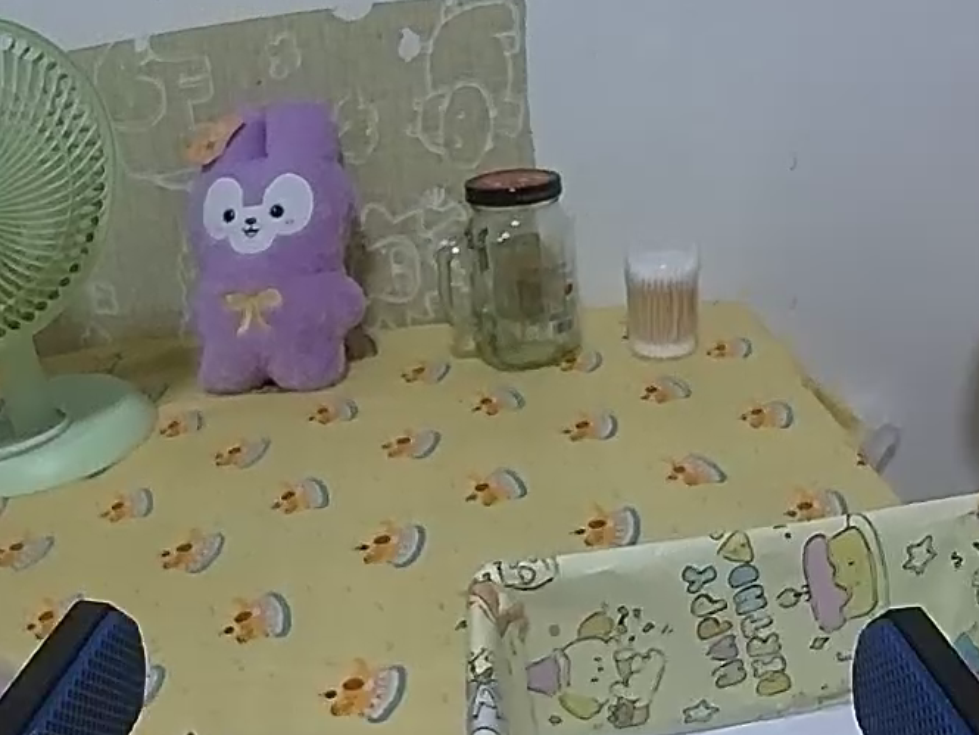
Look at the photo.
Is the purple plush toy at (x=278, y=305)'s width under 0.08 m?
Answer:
no
